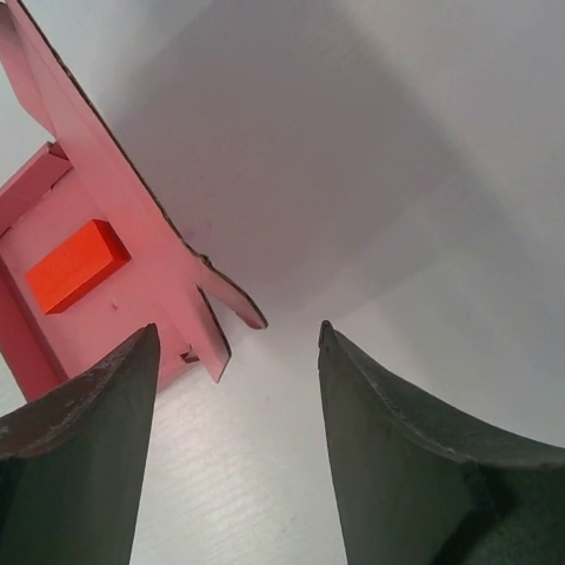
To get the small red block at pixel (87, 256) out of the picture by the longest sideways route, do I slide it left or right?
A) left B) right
B
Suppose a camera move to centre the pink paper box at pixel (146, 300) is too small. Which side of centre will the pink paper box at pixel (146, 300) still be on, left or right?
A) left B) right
A
